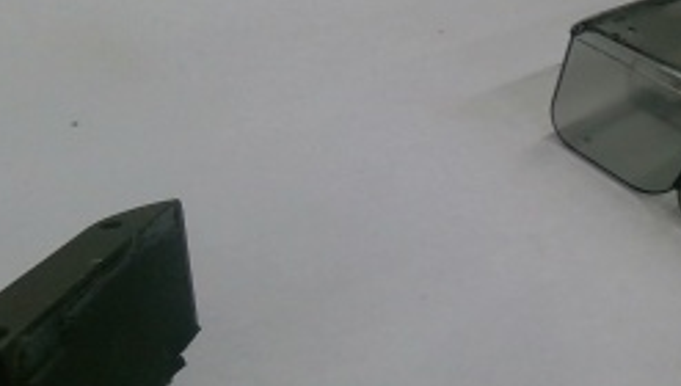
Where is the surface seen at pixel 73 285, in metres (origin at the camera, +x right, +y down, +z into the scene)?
(-0.029, 0.010, 0.070)

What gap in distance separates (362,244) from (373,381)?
50 millimetres

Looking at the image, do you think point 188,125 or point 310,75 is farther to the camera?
point 310,75

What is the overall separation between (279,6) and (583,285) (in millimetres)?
216

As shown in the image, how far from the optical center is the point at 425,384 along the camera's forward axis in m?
0.15

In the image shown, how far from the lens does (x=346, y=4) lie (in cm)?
33.0

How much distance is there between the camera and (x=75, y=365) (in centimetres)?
6.7

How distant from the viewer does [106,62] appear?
26.6cm

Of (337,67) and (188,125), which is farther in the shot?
(337,67)

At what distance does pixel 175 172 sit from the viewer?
0.21 m

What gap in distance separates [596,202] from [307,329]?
0.12 metres

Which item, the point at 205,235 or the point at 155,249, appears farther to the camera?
the point at 205,235

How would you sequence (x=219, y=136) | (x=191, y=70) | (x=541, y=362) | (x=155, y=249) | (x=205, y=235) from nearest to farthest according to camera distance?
(x=155, y=249) → (x=541, y=362) → (x=205, y=235) → (x=219, y=136) → (x=191, y=70)

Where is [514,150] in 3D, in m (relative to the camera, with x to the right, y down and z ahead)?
(0.070, -0.017, 0.236)

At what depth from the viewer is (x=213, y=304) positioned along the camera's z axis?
0.17 m

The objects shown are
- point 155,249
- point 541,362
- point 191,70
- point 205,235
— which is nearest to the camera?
point 155,249

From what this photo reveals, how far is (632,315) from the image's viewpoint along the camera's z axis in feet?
0.57

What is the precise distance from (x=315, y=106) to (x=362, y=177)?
0.05 meters

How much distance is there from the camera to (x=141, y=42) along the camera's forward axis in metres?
0.28

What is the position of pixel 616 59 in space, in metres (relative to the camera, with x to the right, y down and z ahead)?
(0.100, -0.049, 0.207)

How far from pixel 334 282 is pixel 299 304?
0.51 inches

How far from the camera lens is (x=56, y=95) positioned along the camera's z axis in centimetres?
24.4

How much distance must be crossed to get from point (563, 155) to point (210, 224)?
0.14 meters
